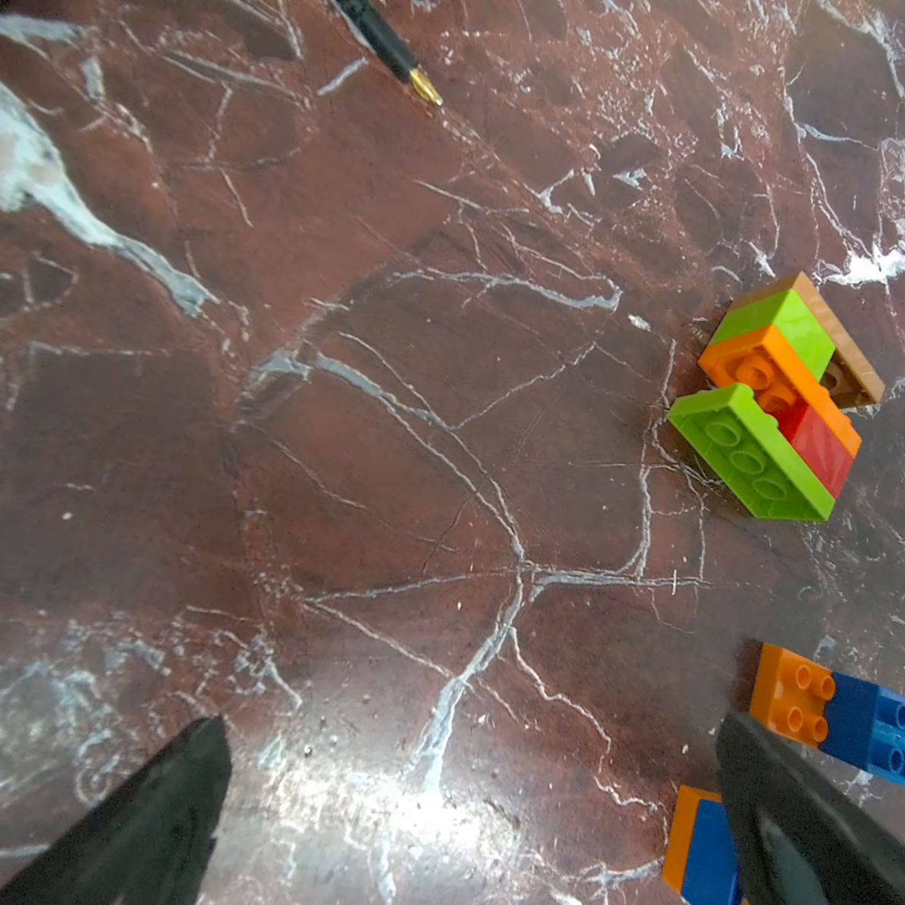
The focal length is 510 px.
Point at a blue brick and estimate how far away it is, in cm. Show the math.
Position in the image: (881, 727)
Edge pixels: (863, 768), (893, 693)
Apparent size = √((893 − 863)² + (768 − 693)²) = 81 px
Physical size ≈ 3.1 cm
Depth = focal length × physical size ÷ apparent size = 510 × 3.1 ÷ 81 = 19.5 cm
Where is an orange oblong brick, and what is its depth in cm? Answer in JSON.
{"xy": [756, 360], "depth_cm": 20.2}
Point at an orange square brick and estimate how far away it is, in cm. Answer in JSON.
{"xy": [796, 683], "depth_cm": 20.7}
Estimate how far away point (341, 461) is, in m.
0.157
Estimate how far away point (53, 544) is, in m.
0.128
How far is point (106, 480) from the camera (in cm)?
13.4
